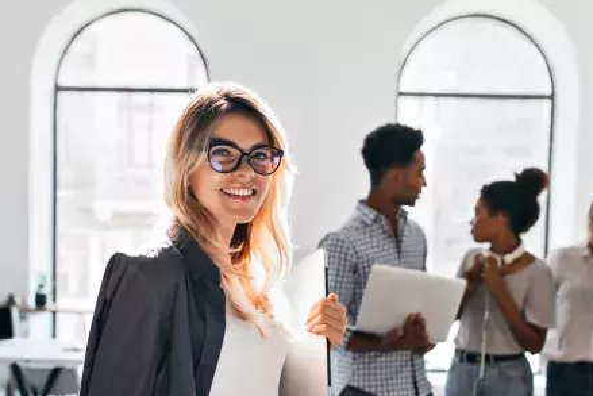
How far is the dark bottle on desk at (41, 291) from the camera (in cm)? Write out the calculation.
Edges: (41, 274), (41, 308)
True size ≈ 23.9 cm
Apparent size = 308 - 274 = 34 px
Focal length ≈ 840 px
Depth = focal length · true size / apparent size = 840 · 23.9 / 34 = 590.5 cm
